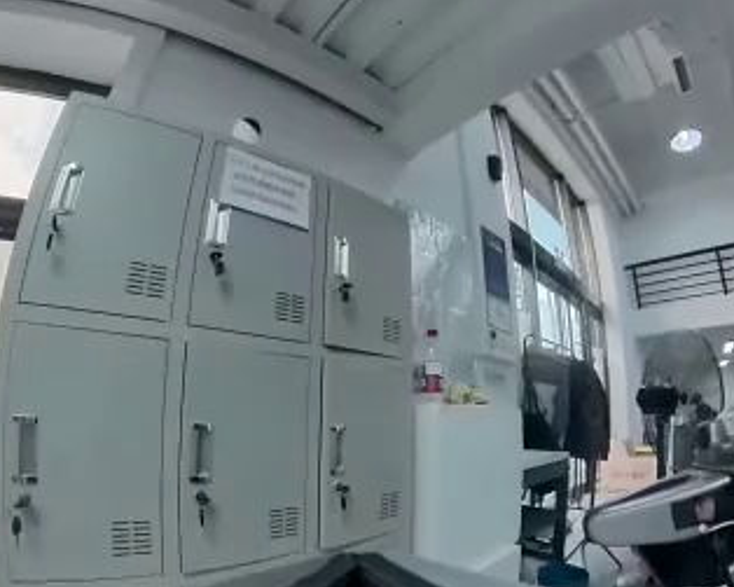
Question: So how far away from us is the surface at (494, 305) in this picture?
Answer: Maybe 224.2 centimetres.

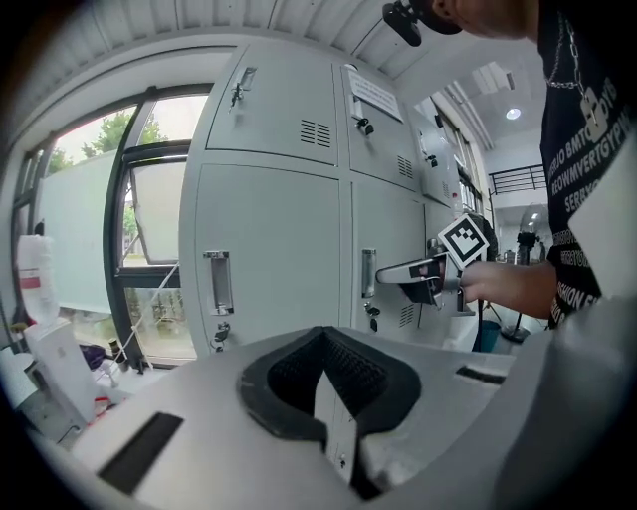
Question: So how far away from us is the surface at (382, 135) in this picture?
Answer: Maybe 35.0 centimetres.

